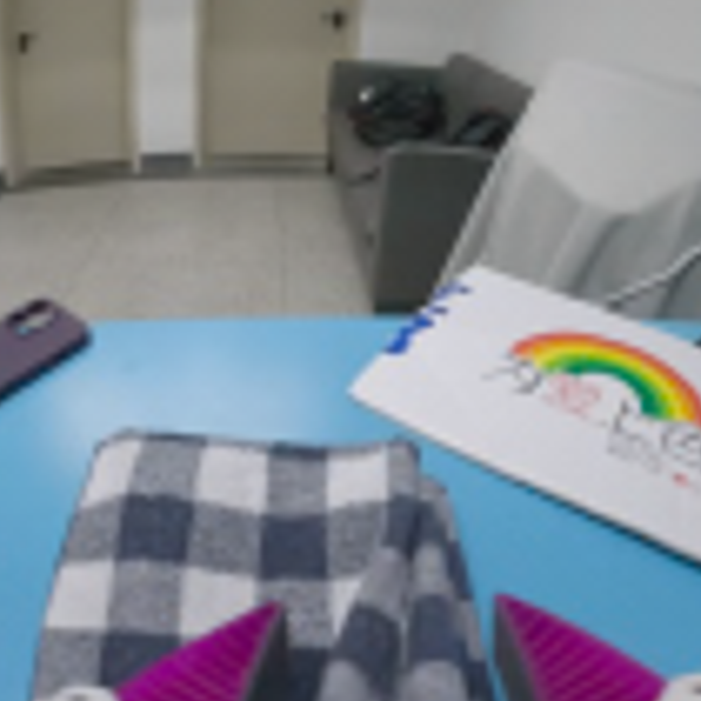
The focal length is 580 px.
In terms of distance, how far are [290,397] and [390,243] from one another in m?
1.417

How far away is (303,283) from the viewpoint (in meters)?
2.255

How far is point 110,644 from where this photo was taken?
20.1 centimetres

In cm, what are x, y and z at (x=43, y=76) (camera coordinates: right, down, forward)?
(-196.0, -175.6, 303.2)

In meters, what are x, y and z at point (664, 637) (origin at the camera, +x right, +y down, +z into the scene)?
(0.164, 0.149, 0.246)

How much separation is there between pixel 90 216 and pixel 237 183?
84.6 centimetres

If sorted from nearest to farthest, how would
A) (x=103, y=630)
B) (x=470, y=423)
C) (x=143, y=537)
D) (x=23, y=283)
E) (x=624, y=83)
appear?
(x=103, y=630) → (x=143, y=537) → (x=470, y=423) → (x=624, y=83) → (x=23, y=283)

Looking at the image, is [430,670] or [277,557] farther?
[277,557]

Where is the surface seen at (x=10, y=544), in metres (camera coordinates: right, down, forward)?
(-0.187, 0.102, 0.266)

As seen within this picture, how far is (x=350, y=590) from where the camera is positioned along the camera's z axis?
24.1 cm

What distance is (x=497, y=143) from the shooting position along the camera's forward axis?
2.091 m

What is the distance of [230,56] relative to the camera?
3186 millimetres

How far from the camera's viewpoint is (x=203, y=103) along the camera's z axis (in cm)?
327.9

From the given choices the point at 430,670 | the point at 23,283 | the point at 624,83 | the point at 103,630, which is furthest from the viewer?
the point at 23,283

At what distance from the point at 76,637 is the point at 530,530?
24.0cm

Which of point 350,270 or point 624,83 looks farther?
point 350,270

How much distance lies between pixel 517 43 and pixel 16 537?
289.0 centimetres

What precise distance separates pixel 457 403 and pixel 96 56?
3644mm

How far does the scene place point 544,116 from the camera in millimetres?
956

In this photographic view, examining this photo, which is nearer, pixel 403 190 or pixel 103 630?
pixel 103 630

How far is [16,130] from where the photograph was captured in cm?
315.2

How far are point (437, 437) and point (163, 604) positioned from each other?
0.642 feet

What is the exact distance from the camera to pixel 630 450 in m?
0.343
